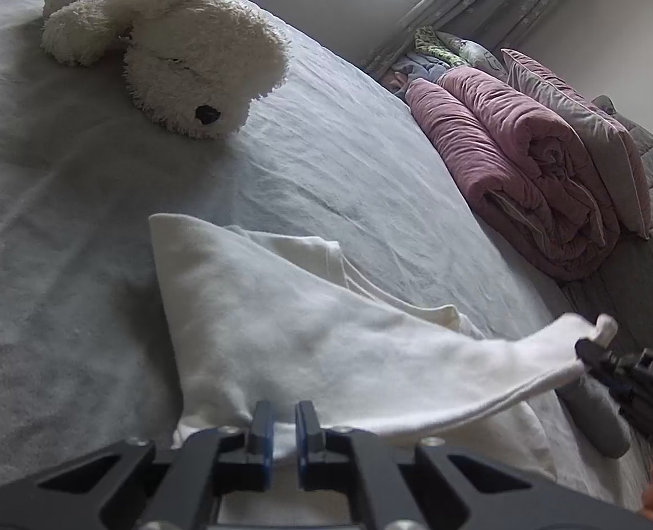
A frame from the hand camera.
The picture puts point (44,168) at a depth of 0.18 m.
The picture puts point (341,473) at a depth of 0.09 m.
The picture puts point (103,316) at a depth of 0.16 m.
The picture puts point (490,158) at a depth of 0.87 m.
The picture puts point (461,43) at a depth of 1.72 m.
